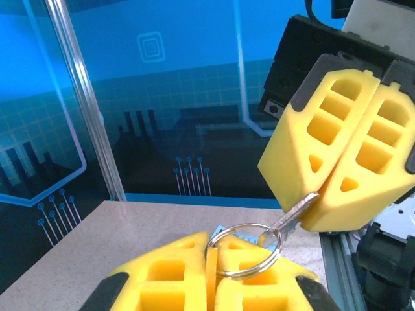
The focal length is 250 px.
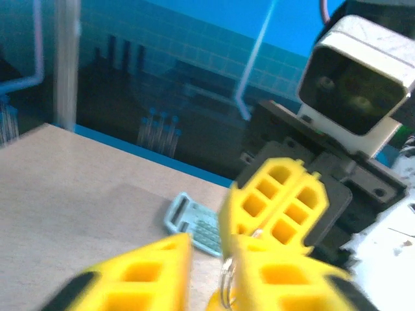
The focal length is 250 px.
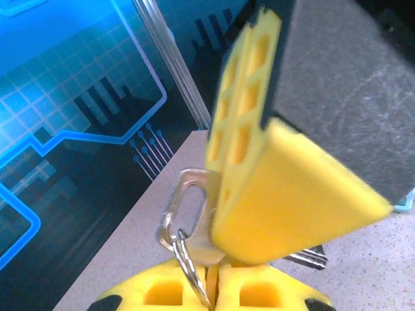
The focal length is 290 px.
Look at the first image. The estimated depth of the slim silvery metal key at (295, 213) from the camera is 8.0 centimetres.
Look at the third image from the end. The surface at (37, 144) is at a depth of 66.6 centimetres.
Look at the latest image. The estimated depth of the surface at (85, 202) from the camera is 64.2 centimetres.
